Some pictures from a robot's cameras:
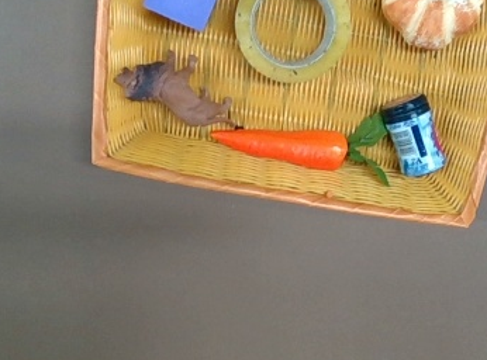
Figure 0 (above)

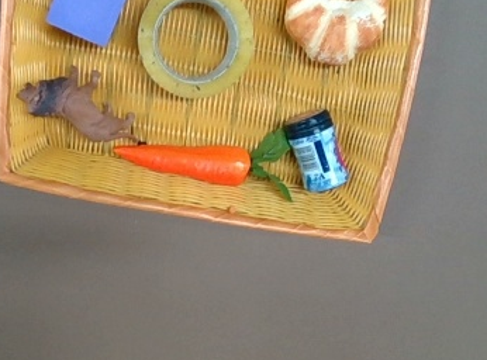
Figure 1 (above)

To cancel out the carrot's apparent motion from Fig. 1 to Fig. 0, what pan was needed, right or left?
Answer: right
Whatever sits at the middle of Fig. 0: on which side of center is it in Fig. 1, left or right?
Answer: left
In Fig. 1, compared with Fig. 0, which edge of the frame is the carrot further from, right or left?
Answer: right
